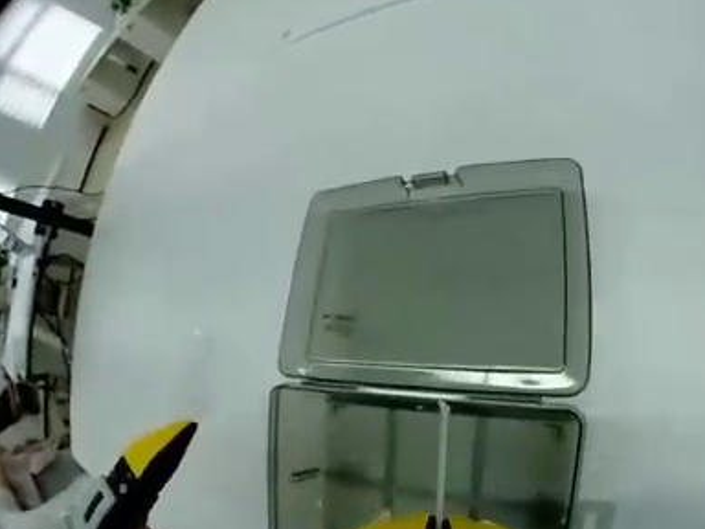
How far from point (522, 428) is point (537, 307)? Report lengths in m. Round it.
0.06 m
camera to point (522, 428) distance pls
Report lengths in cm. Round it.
17 cm
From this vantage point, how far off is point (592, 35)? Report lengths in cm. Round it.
21 cm
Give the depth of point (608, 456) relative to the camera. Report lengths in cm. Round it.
14 cm
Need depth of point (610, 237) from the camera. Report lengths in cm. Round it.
17 cm
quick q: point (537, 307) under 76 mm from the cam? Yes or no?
no
